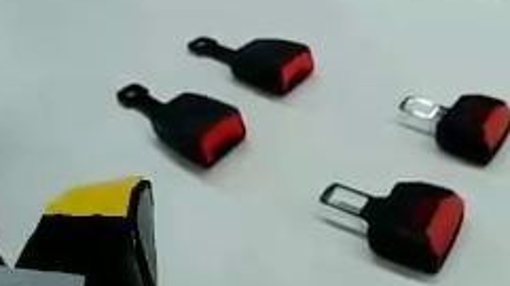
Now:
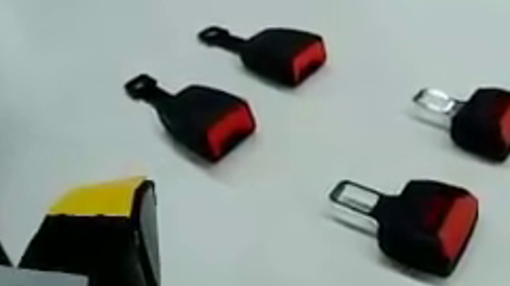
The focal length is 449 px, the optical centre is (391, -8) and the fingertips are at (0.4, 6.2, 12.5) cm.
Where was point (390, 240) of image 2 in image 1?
[379, 240]
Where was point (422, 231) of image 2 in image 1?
[410, 231]
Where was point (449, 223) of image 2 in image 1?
[436, 223]
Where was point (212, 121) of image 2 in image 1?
[205, 128]
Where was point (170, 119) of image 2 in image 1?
[162, 126]
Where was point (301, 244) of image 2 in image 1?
[293, 245]
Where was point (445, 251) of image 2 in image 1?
[433, 249]
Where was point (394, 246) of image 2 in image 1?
[384, 246]
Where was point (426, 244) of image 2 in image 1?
[415, 243]
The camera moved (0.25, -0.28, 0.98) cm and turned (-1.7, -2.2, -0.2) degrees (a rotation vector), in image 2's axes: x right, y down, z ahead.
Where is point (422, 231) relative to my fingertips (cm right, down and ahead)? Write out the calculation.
Same point in image 1: (410, 231)
Lens distortion: significant, but it mostly cancels in the depth
Corrected for the turn = (410, 231) rotated by (1.7, 2.2, 0.2) degrees = (426, 215)
Disparity in y = 215 − 231 = -16 px
Pixels from centre = 215 − (-8) = 223 px
Depth = (focal length × move down − pixels from centre × move ahead) ÷ disparity = (449 × (-0.28) − 223 × 0.98) ÷ (-16) = (-125.72 − 218.54) ÷ (-16) = -344.26 ÷ (-16) = 21.5 cm
Right of the camera ≈ 1.6 cm
Down from the camera ≈ 12.7 cm
From the fingertips = (right, down, depth) − fingertips = (1.6, 12.7, 21.5) − (0.4, 6.2, 12.5) = (1.2, 6.5, 9.0) cm
Would the fingertips close on that exact spot? no
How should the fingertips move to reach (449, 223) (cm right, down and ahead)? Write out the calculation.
Same point in image 1: (436, 223)
Lens distortion: significant, but it mostly cancels in the depth
Corrected for the turn = (436, 223) rotated by (1.7, 2.2, 0.2) degrees = (452, 208)
Disparity in y = 208 − 223 = -15 px
Pixels from centre = 208 − (-8) = 216 px
Depth = (focal length × move down − pixels from centre × move ahead) ÷ disparity = (449 × (-0.28) − 216 × 0.98) ÷ (-15) = (-125.72 − 211.68) ÷ (-15) = -337.4 ÷ (-15) = 22.5 cm
Right of the camera ≈ 3.2 cm
Down from the camera ≈ 12.9 cm
From the fingertips = (right, down, depth) − fingertips = (3.2, 12.9, 22.5) − (0.4, 6.2, 12.5) = (2.8, 6.7, 10.0) cm
Would the fingertips close on that exact spot? no
